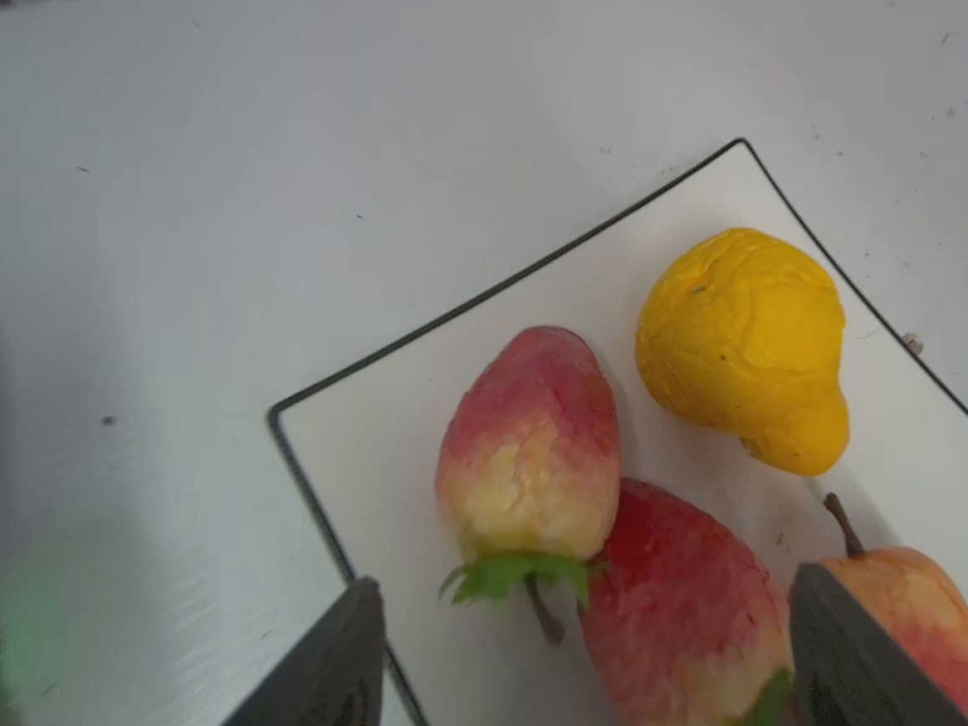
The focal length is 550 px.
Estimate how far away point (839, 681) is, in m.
0.078
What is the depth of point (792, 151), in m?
0.293
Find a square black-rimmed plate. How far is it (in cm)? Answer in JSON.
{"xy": [504, 699], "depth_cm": 16.3}
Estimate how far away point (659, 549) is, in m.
0.150
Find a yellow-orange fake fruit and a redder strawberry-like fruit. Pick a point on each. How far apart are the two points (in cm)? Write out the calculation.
Yellow-orange fake fruit: pixel (741, 319), depth ≈ 16.4 cm
Redder strawberry-like fruit: pixel (531, 458), depth ≈ 14.5 cm
Difference in the image plane ≈ 6.9 cm
Depth difference = 16.4 - 14.5 = 1.9 cm
Total distance = sqrt(difference in the image plane^2 + depth difference^2) = sqrt(6.9^2 + 1.9^2) = 7.2 cm
